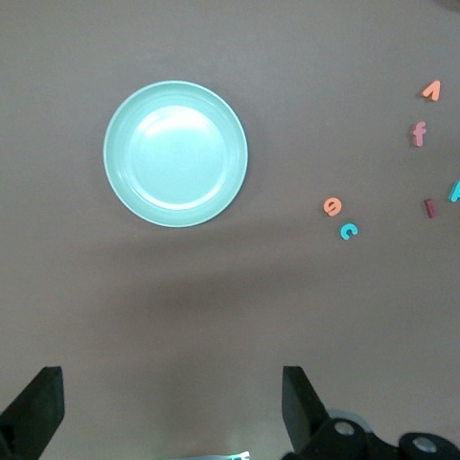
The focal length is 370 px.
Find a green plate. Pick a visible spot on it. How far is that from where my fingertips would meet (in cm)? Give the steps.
Where the fingertips would meet: pixel (174, 374), depth ~ 16.4 cm
Green plate: pixel (176, 154), depth ~ 52.6 cm
Forward = object depth - fingertip depth = 52.6 - 16.4 = 36.2 cm
Right of the fingertips ~ -1.9 cm
Down from the fingertips ~ -17.5 cm
Total distance = sqrt(forward**2 + right**2 + down**2) = sqrt(36.2**2 + (-1.9)**2 + (-17.5)**2) = 40.3 cm
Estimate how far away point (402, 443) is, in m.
0.099
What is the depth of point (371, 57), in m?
0.501
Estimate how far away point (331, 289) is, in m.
0.575
